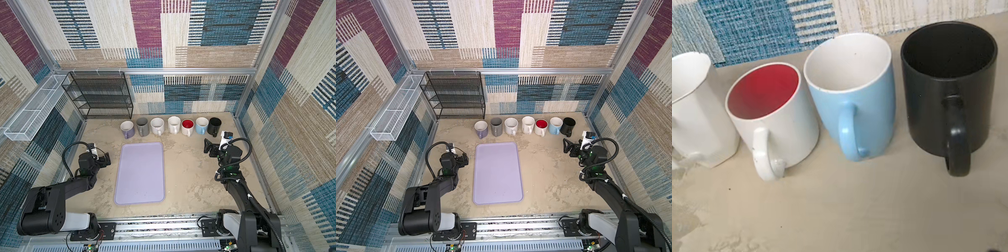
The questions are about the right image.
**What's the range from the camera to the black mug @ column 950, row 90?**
The depth is 26.8 cm.

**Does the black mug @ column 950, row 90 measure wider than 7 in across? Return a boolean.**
False

